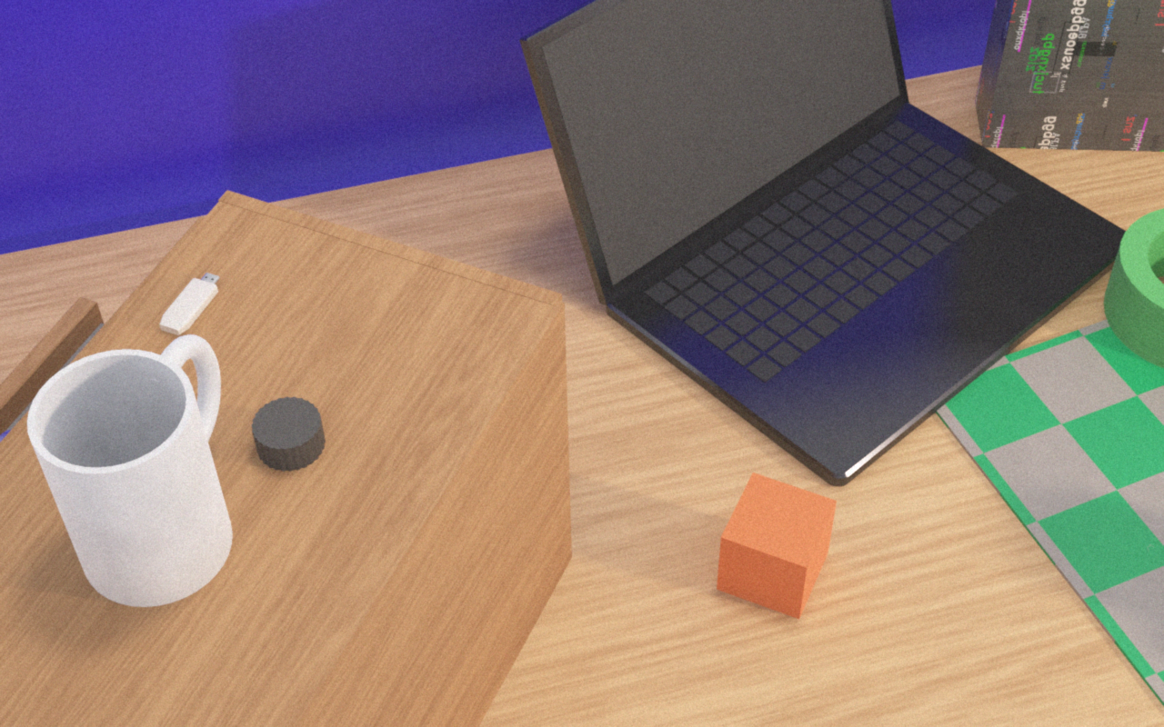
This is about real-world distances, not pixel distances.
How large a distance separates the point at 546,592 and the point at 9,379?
33.1 cm

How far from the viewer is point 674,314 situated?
3.589 feet

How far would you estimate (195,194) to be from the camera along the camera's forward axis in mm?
1218

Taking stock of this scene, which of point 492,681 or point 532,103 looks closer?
point 492,681

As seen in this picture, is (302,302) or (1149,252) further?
(1149,252)

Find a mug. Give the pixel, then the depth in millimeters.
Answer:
(151, 500), 651 millimeters

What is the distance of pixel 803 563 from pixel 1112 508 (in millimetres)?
216

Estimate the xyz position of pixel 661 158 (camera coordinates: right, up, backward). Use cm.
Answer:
(5.3, 13.7, -110.0)

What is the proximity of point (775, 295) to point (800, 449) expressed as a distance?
5.21 inches

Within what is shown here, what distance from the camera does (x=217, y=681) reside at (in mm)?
673

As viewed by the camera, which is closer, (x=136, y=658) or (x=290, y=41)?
(x=136, y=658)

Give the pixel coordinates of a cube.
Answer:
(775,544)

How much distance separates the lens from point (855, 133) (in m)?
1.22

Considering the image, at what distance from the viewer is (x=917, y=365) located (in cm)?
106.1

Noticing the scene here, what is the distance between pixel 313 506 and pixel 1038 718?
0.43 meters

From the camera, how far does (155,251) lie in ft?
3.81

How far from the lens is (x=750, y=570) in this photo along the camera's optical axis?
933 mm

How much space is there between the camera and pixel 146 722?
2.169 feet

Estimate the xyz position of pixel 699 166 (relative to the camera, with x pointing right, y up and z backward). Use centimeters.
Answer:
(8.0, 13.5, -112.4)
